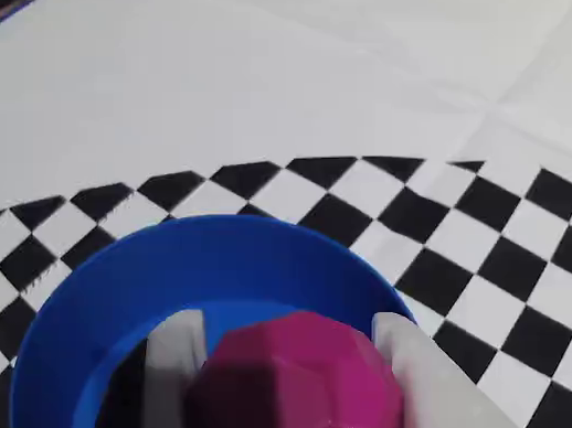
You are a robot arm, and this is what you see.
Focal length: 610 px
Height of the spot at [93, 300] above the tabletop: 0.029 meters
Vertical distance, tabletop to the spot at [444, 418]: 0.082 meters
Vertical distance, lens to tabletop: 0.163 meters
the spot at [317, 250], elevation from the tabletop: 0.034 meters
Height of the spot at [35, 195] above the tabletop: 0.000 meters
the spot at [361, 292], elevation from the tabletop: 0.028 meters
